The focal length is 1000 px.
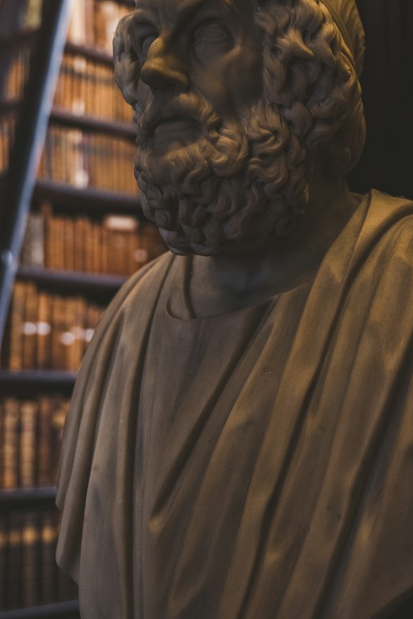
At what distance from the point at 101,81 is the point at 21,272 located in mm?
870

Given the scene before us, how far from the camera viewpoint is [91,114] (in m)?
3.80

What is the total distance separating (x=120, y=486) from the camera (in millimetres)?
1359

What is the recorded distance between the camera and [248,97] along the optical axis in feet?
4.31

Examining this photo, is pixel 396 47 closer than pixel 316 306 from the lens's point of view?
No

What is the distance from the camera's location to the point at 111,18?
155 inches

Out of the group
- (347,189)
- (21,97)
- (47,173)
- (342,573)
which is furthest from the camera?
(47,173)

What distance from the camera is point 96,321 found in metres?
3.74

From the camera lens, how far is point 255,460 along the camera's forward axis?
1.26 m

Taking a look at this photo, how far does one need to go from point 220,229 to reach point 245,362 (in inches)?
7.1

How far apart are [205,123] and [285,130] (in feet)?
0.35

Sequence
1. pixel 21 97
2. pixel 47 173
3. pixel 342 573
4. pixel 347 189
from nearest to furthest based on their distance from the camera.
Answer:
pixel 342 573, pixel 347 189, pixel 21 97, pixel 47 173

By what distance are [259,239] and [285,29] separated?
0.92ft

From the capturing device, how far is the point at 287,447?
1.24 m

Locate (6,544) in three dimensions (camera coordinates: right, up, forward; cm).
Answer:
(-63, -74, 324)

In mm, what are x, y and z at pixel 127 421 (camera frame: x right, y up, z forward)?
(-107, -153, 1389)

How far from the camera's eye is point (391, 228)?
137cm

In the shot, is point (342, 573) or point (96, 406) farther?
point (96, 406)

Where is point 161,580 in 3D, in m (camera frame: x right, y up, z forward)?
(-0.05, -0.33, 1.27)

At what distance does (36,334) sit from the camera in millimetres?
3503

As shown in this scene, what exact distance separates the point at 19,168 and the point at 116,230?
1.01 metres

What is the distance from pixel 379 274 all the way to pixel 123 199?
8.50 feet
